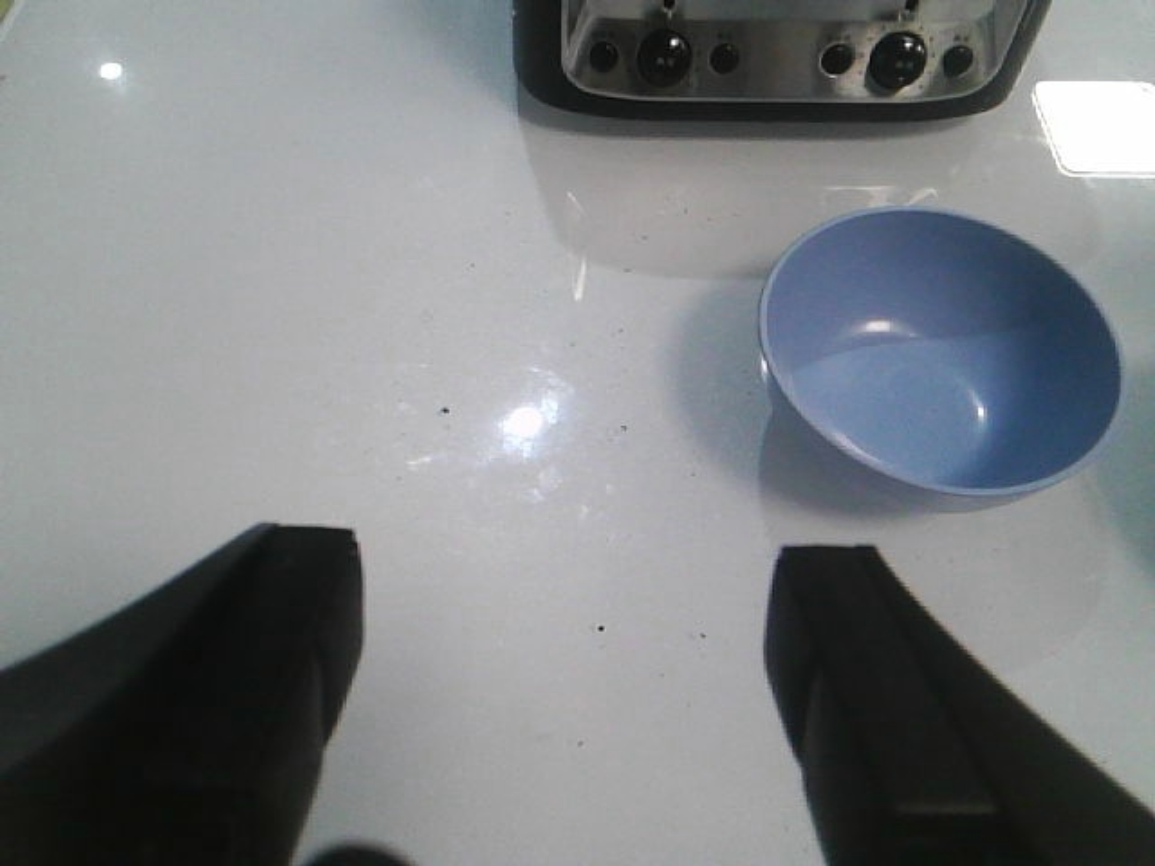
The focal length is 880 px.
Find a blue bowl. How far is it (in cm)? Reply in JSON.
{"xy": [939, 377], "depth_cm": 38.8}
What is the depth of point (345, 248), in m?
0.435
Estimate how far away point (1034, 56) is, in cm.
51.7
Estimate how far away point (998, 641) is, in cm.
33.0
